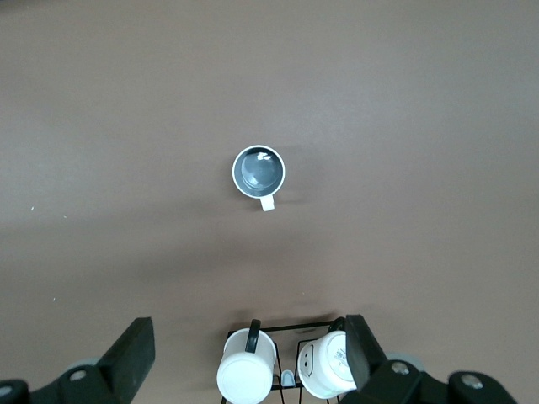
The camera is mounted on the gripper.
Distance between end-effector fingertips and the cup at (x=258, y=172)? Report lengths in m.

Roughly 0.447 metres

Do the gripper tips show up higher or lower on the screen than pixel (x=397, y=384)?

Higher

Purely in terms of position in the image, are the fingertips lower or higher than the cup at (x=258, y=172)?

Lower

